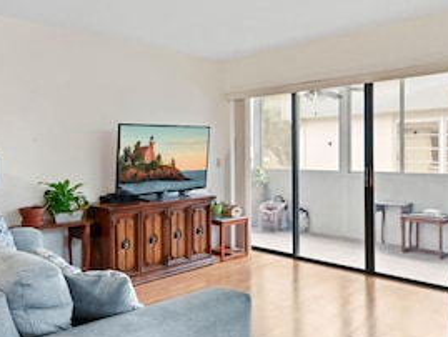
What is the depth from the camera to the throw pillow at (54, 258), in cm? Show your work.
Edge pixels: (36, 248), (77, 273)
True size across the line of sight: about 21.0 cm
Size in the image = sqrt((77 - 36)^2 + (273 - 248)^2) = 48 px
Focal length: about 450 px
Distance from the camera = focal length * true size / size in the image = 450 * 21.0 / 48 = 196.9 cm
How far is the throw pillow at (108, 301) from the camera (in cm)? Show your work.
Edge pixels: (72, 320), (141, 303)
True size across the line of sight: about 24.6 cm
Size in the image = sqrt((141 - 72)^2 + (320 - 303)^2) = 71 px
Distance from the camera = focal length * true size / size in the image = 450 * 24.6 / 71 = 155.9 cm
